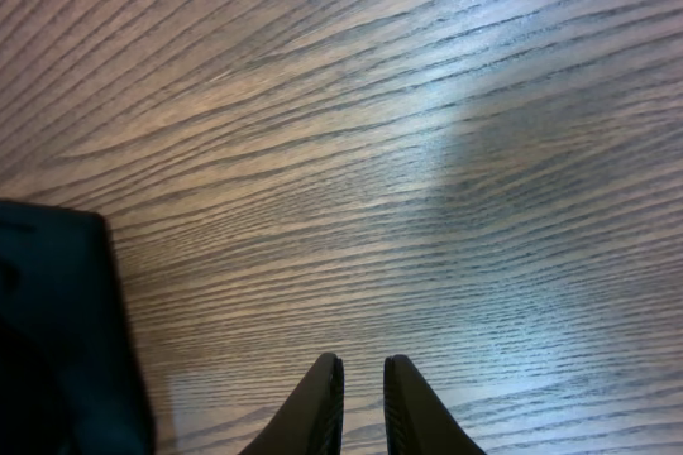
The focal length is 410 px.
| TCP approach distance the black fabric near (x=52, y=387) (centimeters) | 9.5 |
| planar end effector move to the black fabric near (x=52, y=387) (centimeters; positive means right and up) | [-17.2, -10.4] |
